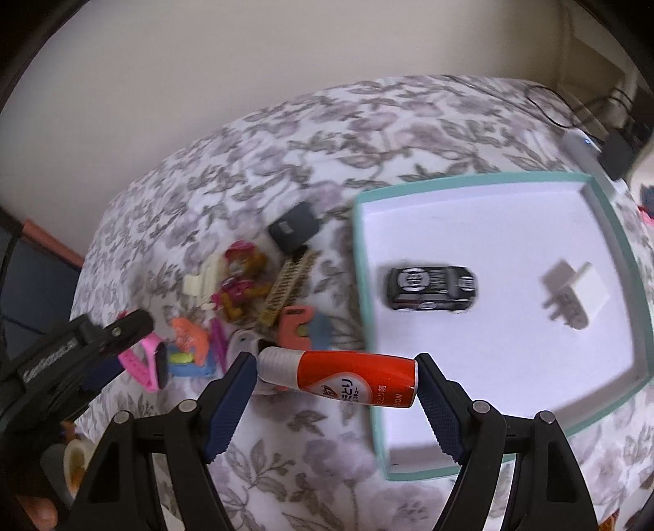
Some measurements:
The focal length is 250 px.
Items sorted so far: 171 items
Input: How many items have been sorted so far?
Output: 171 items
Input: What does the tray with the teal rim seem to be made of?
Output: Probably plastic
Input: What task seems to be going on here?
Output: The gripper seems to be moving small items from a pile into the tray.
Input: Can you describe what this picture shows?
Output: A black gripper holds an orange and white tube above a table with a floral cloth, where a pile of small items sits beside a white tray with a teal rim.
Input: What is the distance between the camera and the spot at pixel x=527, y=201?
Output: 0.184 m
